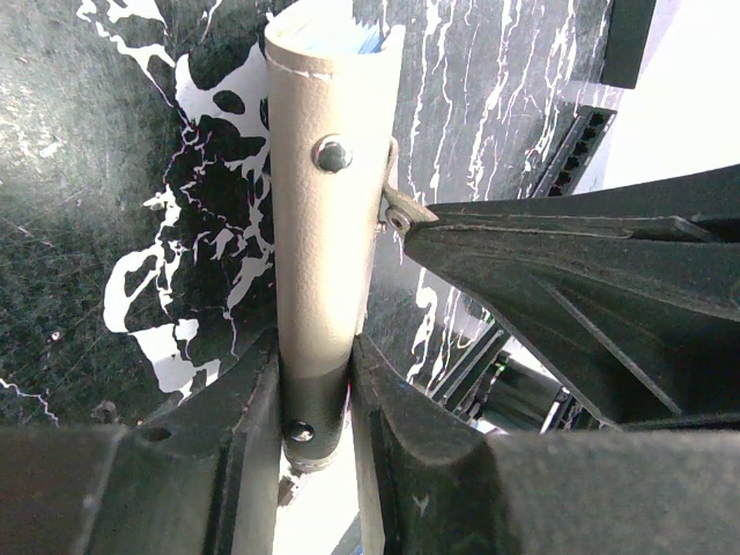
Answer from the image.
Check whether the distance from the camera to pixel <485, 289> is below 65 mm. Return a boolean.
False
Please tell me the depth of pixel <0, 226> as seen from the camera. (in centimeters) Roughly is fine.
It's 8 cm away.
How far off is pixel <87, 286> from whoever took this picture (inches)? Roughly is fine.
Approximately 4 in.
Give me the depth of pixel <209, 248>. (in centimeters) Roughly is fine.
Depth: 13 cm.
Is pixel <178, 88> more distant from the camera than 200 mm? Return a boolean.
False
